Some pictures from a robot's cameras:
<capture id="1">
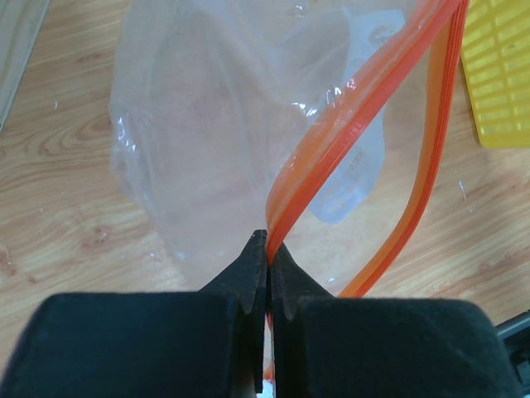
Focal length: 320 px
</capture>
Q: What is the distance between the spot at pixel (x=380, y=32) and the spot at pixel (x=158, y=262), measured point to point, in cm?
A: 32.7 cm
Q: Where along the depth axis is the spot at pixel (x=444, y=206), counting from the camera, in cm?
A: 37.6 cm
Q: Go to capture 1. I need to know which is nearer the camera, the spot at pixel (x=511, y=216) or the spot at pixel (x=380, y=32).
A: the spot at pixel (x=380, y=32)
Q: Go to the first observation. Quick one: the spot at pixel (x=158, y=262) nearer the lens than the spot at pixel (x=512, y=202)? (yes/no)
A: yes
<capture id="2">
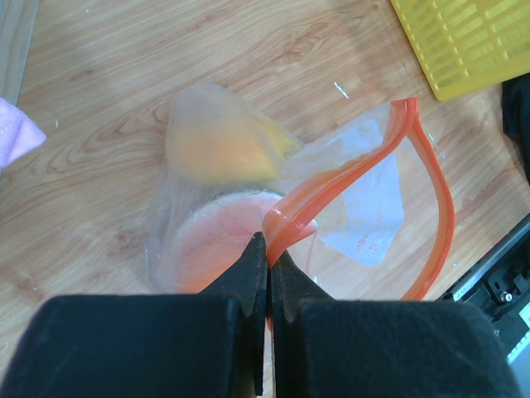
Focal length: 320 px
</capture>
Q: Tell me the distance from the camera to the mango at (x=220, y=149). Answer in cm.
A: 34.4 cm
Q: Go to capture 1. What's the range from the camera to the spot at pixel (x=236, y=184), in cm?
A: 34.0 cm
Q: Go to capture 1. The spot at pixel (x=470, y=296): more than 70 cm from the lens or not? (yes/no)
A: no
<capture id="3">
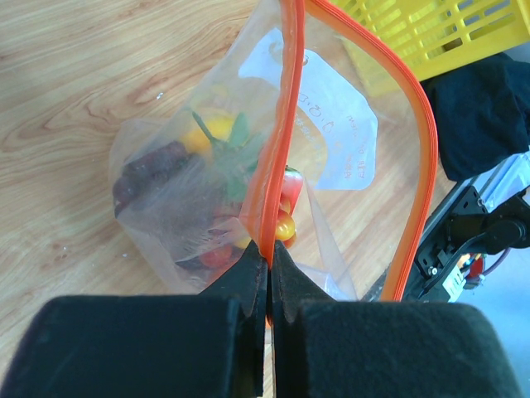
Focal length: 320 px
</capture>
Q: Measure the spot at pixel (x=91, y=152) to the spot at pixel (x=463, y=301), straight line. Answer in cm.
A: 58.4 cm
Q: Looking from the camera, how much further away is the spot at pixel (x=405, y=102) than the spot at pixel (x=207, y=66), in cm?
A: 14.7 cm
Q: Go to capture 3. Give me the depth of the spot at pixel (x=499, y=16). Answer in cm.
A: 29.3 cm
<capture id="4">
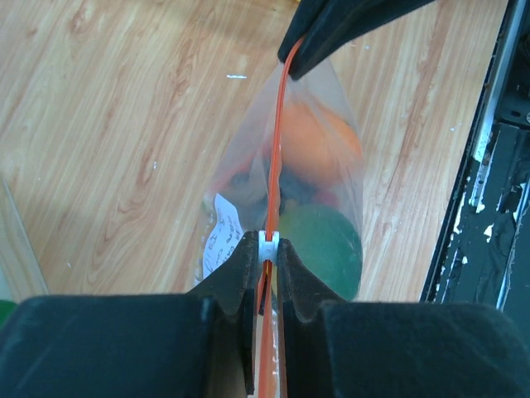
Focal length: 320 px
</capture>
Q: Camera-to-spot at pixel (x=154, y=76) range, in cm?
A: 43.2 cm
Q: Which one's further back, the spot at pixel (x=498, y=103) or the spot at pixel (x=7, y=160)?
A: the spot at pixel (x=7, y=160)
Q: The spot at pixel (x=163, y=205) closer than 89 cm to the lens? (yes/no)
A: yes
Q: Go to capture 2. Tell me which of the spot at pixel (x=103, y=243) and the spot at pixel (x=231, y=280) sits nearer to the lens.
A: the spot at pixel (x=231, y=280)
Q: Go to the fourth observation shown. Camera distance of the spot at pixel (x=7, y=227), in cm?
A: 39.2 cm
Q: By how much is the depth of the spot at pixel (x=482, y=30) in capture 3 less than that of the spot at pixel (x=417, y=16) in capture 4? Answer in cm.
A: 9.2 cm
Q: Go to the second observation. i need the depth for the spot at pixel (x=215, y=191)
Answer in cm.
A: 33.0 cm
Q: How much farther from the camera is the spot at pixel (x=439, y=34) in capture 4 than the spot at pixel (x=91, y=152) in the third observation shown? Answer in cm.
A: 9.2 cm
